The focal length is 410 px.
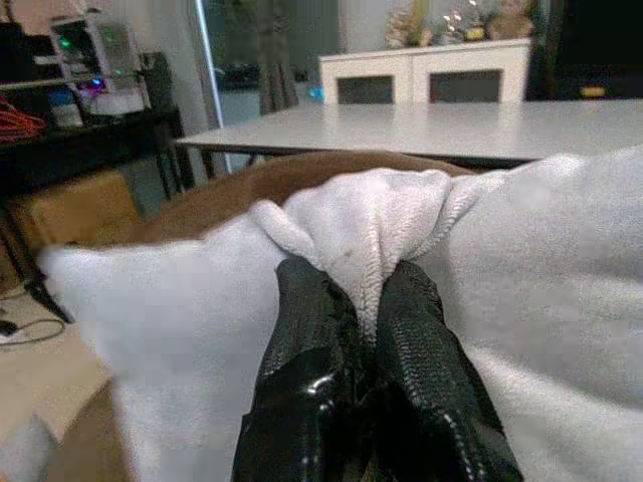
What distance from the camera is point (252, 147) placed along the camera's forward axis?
97.1 centimetres

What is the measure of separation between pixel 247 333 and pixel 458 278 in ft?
0.193

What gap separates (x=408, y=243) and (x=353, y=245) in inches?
0.54

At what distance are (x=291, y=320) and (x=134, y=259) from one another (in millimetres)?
84

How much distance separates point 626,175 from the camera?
86 millimetres

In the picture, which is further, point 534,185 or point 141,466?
point 141,466

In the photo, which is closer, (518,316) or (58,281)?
(518,316)

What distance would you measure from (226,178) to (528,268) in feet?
2.653

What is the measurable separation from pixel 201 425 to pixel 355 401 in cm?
8.2

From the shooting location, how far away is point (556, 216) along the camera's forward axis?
9.1cm

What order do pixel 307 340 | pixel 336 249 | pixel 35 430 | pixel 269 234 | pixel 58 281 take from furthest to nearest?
1. pixel 35 430
2. pixel 58 281
3. pixel 269 234
4. pixel 336 249
5. pixel 307 340

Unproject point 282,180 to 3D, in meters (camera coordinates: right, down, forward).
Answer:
(-0.078, -0.119, 0.824)

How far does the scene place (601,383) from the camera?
0.084 m

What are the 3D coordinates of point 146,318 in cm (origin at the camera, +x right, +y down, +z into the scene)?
(-5.4, 2.5, 12.6)

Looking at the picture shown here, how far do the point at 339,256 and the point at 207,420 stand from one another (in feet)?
0.244

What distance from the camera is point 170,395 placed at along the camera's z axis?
127mm

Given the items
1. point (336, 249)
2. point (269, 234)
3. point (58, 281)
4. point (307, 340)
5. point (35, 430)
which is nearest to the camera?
point (307, 340)

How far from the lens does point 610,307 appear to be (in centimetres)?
8.4

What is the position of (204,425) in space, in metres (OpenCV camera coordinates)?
(-0.035, 0.056, 0.123)

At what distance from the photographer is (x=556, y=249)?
0.292 ft

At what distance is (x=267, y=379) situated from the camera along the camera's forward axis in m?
0.063

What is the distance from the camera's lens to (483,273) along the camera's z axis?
0.097 metres

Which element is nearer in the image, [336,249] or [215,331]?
[336,249]
